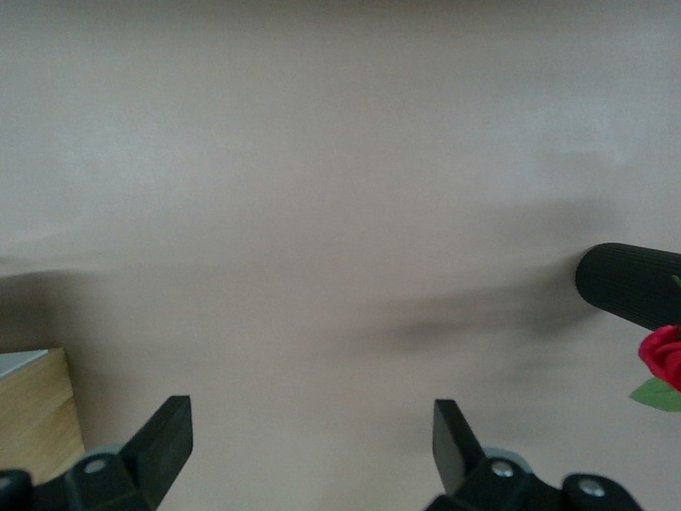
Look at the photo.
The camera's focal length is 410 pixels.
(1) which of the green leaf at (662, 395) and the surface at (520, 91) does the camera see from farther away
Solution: surface at (520, 91)
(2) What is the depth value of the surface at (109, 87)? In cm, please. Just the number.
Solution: 54.8
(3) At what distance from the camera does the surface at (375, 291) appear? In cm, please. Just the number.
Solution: 59.6
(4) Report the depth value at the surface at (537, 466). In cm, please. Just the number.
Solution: 64.2
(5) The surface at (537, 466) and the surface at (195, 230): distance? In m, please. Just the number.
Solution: 0.636
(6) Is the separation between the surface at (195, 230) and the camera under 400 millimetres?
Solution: no
